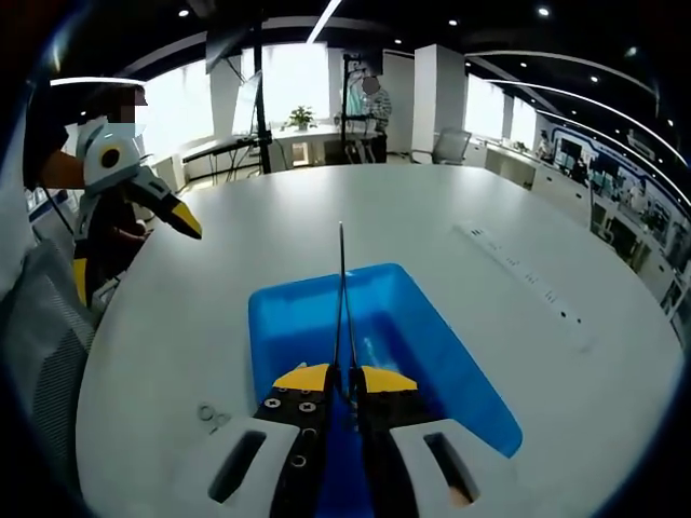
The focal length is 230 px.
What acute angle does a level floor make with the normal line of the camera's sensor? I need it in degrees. around 36 deg
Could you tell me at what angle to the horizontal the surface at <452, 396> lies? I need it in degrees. around 83 deg
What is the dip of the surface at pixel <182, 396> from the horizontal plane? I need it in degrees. around 0 deg
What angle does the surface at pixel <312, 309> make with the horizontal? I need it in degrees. around 84 deg
